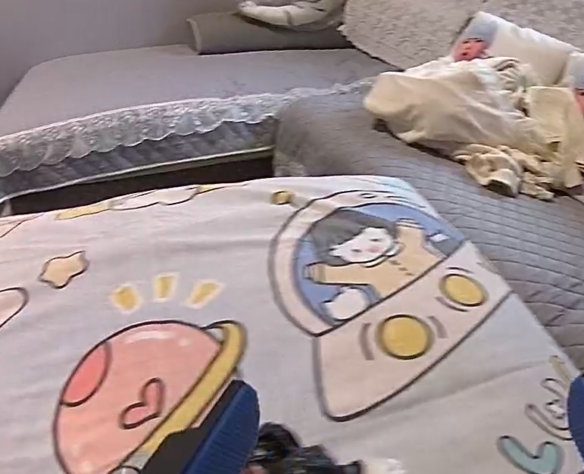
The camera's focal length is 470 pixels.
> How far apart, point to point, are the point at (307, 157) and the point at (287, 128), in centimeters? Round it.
16
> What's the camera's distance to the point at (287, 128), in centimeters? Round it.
128
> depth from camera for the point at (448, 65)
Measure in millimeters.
1027
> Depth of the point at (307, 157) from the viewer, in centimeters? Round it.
117
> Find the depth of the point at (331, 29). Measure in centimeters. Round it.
201
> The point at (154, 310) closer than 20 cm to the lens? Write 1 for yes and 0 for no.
0
